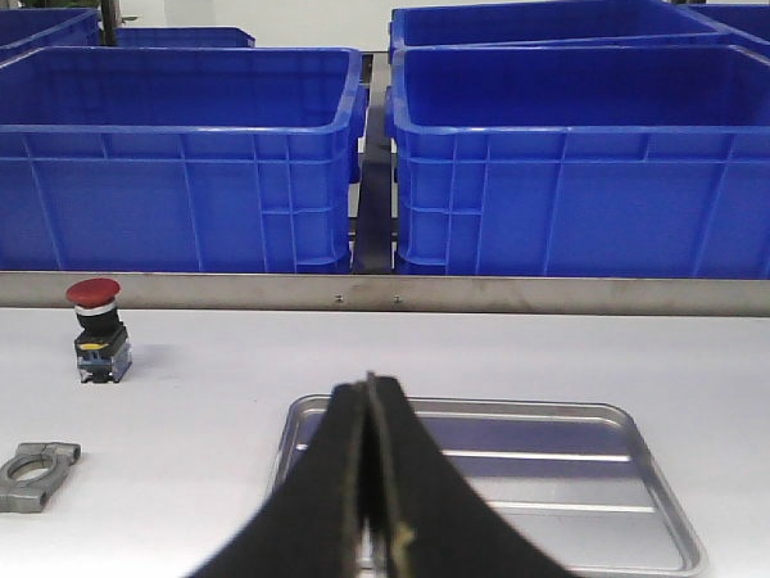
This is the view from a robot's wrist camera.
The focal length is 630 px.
What advance is still needed to bring the fingertips level with the tray seen at (569, 472)?
About 8.9 inches along the axis.
how much do i slide the jaws over and up or down so they're lined up on the tray seen at (569, 472)
Needs 5.1 inches right and 7.7 inches down to point at the tray seen at (569, 472).
